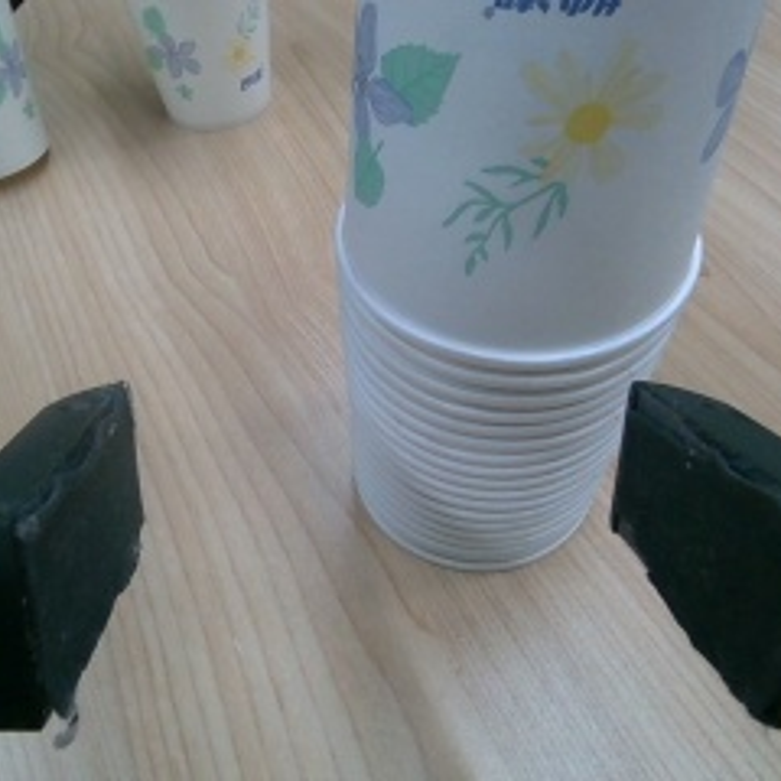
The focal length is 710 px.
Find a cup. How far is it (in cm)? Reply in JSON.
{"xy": [203, 37], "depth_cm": 29.8}
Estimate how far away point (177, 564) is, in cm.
20.7
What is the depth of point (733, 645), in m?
0.08
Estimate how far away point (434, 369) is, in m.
0.13
